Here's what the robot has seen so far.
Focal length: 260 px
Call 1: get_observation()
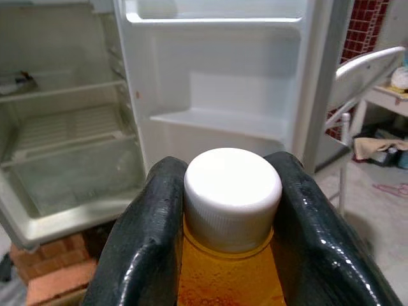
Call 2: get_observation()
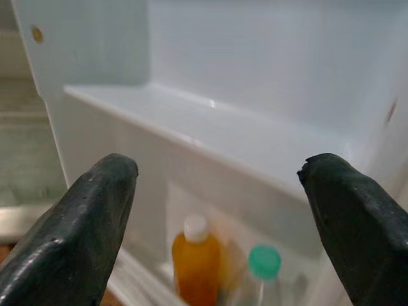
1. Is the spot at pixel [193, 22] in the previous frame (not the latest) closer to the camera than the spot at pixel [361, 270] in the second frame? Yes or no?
no
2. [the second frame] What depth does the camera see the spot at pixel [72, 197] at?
6.5 centimetres
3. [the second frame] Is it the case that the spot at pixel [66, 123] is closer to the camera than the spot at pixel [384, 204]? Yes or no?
no
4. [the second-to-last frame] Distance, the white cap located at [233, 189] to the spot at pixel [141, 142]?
57.8 centimetres
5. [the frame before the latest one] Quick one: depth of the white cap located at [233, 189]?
6.9 centimetres
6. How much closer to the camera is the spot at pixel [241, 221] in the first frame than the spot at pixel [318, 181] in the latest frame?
2.3 centimetres
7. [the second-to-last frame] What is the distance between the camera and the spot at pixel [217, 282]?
8.2 centimetres
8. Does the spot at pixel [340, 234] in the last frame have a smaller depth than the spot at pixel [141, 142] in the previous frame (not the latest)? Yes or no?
yes
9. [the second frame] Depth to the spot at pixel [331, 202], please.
8.1 centimetres
